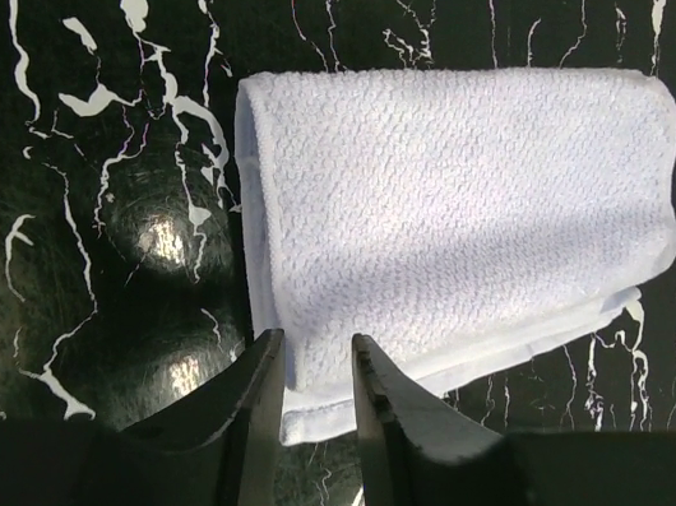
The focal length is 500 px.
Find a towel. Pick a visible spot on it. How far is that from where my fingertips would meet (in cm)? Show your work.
Where the fingertips would meet: pixel (318, 348), depth ≈ 14.9 cm
Towel: pixel (471, 221), depth ≈ 20.9 cm
Ahead = object depth − fingertip depth = 20.9 − 14.9 = 6.0 cm
Right of the fingertips ≈ 6.4 cm
Down from the fingertips ≈ -4.6 cm
Straight-line distance = √(ahead² + right² + down²) = √(6.0² + 6.4² + (-4.6)²) = 9.9 cm
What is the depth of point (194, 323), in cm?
18.7
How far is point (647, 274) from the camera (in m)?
0.269
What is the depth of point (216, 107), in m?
0.179
